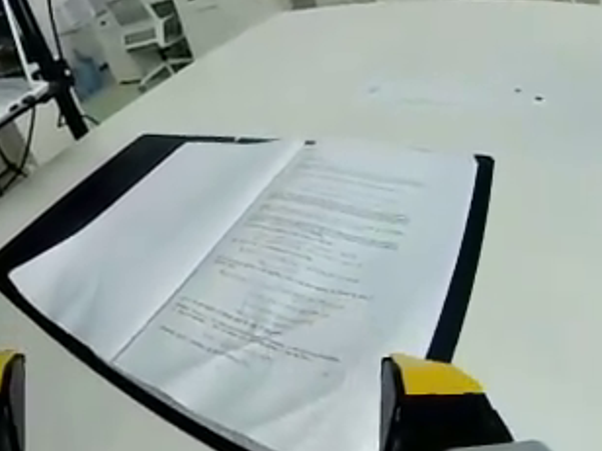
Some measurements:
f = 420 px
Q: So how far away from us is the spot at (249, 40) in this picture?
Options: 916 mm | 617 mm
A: 916 mm
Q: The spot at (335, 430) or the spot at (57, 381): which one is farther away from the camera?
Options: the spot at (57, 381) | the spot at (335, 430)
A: the spot at (57, 381)
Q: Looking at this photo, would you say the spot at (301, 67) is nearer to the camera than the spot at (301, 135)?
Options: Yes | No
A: No
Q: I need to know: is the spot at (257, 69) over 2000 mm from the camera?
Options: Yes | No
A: No
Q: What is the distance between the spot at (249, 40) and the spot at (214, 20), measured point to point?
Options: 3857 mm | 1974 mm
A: 1974 mm
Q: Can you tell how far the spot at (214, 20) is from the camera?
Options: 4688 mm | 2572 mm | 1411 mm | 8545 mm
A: 2572 mm
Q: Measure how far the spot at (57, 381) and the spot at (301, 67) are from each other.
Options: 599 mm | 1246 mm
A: 599 mm
